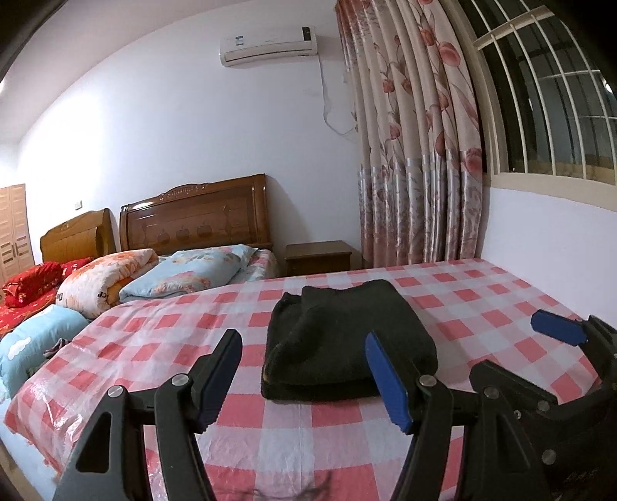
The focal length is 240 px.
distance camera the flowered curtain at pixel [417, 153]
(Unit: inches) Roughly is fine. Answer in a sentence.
In this image, the depth of the flowered curtain at pixel [417, 153] is roughly 32 in.
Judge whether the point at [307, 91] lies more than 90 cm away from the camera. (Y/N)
Y
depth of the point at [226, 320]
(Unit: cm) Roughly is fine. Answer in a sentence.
The point at [226, 320] lies at roughly 44 cm from the camera.
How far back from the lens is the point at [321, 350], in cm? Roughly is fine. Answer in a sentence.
The point at [321, 350] has a depth from the camera of 25 cm.
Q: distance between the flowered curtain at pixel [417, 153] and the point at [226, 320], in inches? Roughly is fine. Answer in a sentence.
The straight-line distance between the flowered curtain at pixel [417, 153] and the point at [226, 320] is 37 in.
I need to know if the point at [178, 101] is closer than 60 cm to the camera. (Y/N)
N
